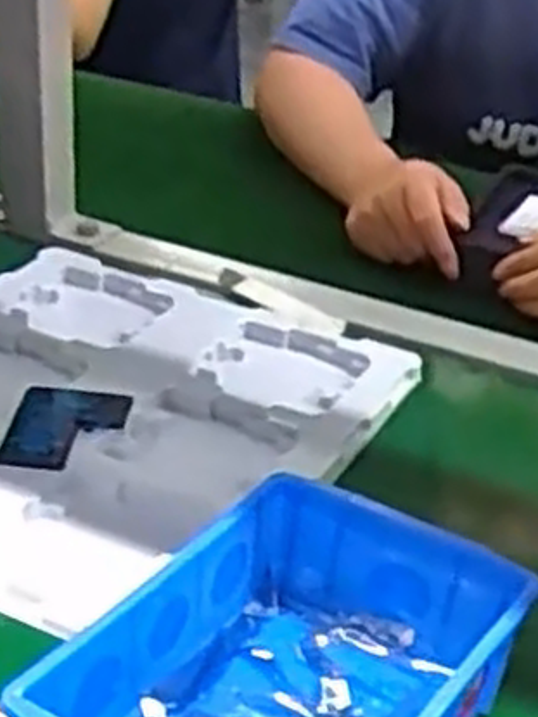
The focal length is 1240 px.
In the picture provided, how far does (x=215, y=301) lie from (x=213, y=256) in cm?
7.6

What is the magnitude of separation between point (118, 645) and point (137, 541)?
0.148m

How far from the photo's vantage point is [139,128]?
114.6cm

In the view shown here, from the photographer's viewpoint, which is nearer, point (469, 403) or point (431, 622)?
point (431, 622)

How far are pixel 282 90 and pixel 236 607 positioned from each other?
0.665m

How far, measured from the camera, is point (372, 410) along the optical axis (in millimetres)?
731

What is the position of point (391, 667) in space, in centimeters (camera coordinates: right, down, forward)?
(5.5, 13.7, 54.2)

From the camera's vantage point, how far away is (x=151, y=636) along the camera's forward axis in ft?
1.686

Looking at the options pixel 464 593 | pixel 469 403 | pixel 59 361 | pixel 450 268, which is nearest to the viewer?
pixel 464 593

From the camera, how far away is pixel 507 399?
103.5 centimetres

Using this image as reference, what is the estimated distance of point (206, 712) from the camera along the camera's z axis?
50.9 centimetres

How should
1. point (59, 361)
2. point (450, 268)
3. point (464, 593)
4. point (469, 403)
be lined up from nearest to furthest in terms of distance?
1. point (464, 593)
2. point (59, 361)
3. point (450, 268)
4. point (469, 403)

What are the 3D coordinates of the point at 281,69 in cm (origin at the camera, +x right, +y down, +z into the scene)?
(0.9, -24.7, 112.9)

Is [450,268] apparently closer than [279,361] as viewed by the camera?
No

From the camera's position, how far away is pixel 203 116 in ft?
3.844

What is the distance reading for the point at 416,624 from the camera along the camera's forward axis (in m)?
0.563

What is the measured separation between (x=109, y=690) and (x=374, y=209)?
511 mm

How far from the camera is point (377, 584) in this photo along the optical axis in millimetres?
561

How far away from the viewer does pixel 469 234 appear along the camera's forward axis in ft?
2.981

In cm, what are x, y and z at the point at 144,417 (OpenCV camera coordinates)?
(-7.1, 3.4, 71.2)

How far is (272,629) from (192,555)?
0.075 m

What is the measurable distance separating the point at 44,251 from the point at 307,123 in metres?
0.330
